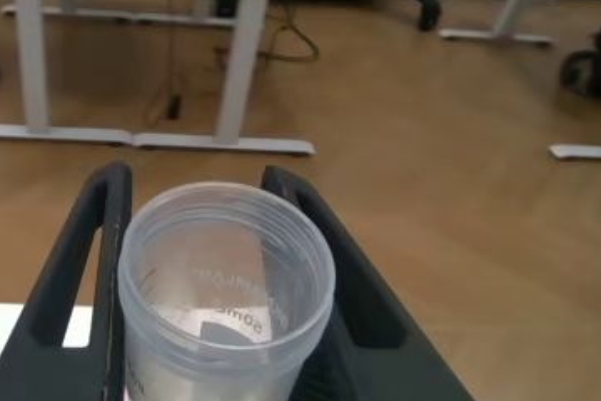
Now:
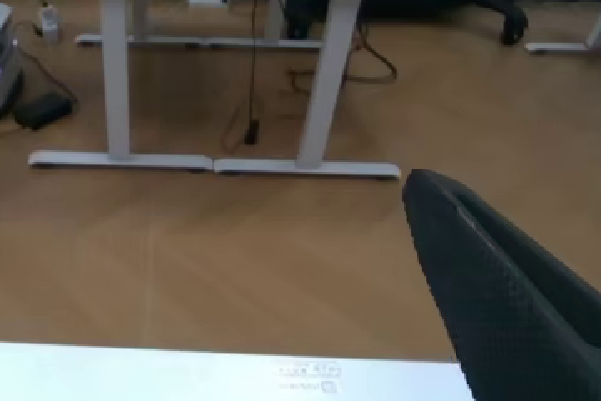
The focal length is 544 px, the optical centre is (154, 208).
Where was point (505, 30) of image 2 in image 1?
[421, 17]
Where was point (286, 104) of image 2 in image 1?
[210, 81]
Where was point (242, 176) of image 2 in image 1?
[162, 151]
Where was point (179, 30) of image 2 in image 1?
[109, 4]
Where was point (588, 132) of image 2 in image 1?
[487, 115]
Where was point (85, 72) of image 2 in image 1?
[9, 43]
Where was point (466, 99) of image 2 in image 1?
[381, 81]
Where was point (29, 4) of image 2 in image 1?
out of view
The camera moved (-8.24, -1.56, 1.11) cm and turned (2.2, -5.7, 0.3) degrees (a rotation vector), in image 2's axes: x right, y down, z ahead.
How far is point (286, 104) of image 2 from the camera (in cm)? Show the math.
In image 1: (210, 81)
Lens distortion: small
Without the rotation = (210, 81) rotated by (-2.2, 5.7, -0.3) degrees = (264, 101)
Disparity in x = 264 - 286 = -22 px
Pixels from centre = 264 - 154 = 110 px
Depth = (focal length * move right - pixels from centre * move ahead) / disparity = (544 * (-8.24) - 110 * 1.11) / (-22) = (-4482.56 - 122.1) / (-22) = -4604.66 / (-22) = 209.3 cm
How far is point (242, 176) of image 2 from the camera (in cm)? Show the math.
In image 1: (162, 151)
Lens distortion: small
Without the rotation = (162, 151) rotated by (-2.2, 5.7, -0.3) degrees = (216, 172)
Disparity in x = 216 - 242 = -26 px
Pixels from centre = 216 - 154 = 62 px
Depth = (focal length * move right - pixels from centre * move ahead) / disparity = (544 * (-8.24) - 62 * 1.11) / (-26) = (-4482.56 - 68.82) / (-26) = -4551.38 / (-26) = 175.1 cm
